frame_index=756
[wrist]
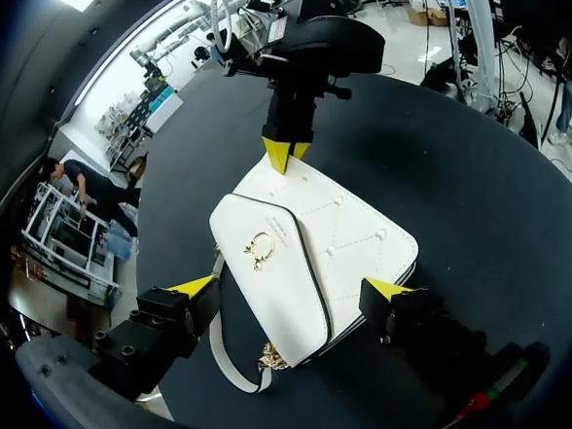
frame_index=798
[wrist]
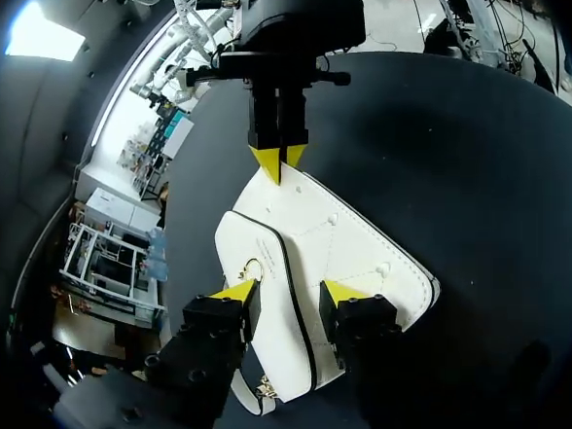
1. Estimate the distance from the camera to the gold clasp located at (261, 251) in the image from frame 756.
18.6 centimeters
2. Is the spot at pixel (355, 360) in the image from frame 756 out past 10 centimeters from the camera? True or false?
true
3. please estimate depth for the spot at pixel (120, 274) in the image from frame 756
240.8 centimeters
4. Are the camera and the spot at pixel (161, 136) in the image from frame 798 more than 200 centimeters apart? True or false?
true
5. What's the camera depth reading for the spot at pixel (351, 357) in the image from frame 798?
5.9 centimeters
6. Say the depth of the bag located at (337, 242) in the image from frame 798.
13.3 centimeters
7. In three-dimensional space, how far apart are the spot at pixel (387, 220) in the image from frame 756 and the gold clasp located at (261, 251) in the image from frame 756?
11.2 centimeters
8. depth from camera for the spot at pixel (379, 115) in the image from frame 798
19.5 centimeters
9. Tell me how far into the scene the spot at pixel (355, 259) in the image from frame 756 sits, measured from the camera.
14.0 centimeters
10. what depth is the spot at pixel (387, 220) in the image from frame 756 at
13.6 centimeters
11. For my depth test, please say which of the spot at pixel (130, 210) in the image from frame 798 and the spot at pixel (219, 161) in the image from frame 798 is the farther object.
the spot at pixel (130, 210) in the image from frame 798
